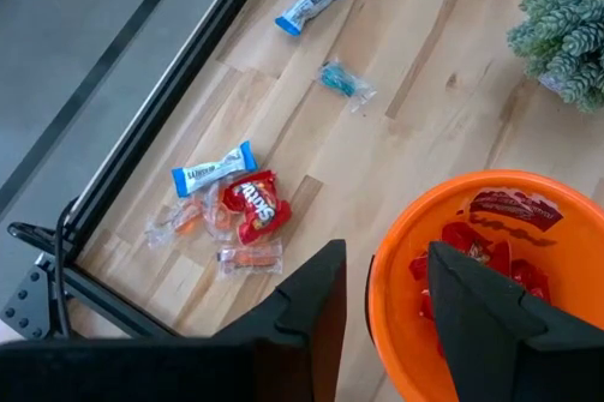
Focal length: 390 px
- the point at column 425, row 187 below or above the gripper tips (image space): Above
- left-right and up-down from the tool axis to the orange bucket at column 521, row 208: Right 4.3 inches, down 2.0 inches
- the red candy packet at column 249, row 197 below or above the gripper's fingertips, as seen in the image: Above
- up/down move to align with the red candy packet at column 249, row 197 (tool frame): Down 3.3 inches
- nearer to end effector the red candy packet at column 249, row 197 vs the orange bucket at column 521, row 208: The orange bucket
